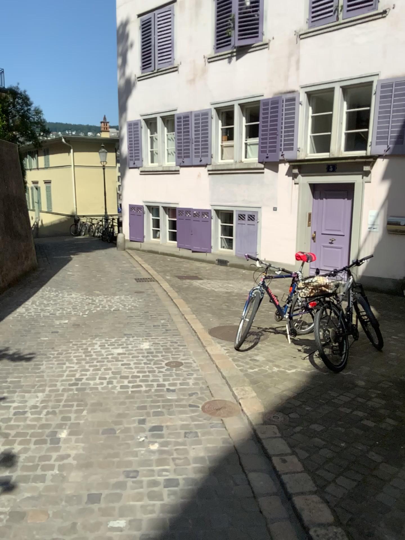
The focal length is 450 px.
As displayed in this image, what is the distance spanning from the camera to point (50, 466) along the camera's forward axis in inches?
102

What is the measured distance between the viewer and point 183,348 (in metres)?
4.79

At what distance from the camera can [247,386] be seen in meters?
3.80

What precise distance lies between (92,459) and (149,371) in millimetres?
1484

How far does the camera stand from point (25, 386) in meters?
3.75

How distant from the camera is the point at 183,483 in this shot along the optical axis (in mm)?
2471

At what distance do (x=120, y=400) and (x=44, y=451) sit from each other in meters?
0.82

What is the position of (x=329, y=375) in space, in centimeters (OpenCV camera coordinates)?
(115, 98, 407)

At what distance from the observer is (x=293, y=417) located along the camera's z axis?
322 centimetres

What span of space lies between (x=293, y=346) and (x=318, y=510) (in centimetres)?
274

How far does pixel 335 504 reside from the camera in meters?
2.28

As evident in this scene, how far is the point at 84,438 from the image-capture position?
2.89m

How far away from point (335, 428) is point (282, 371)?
110cm

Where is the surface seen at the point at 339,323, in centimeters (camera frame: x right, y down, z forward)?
(136, 54, 447)

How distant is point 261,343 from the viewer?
496 cm

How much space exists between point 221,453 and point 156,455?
40cm

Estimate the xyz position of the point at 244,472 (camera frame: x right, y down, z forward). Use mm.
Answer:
(240, 1183, 2588)
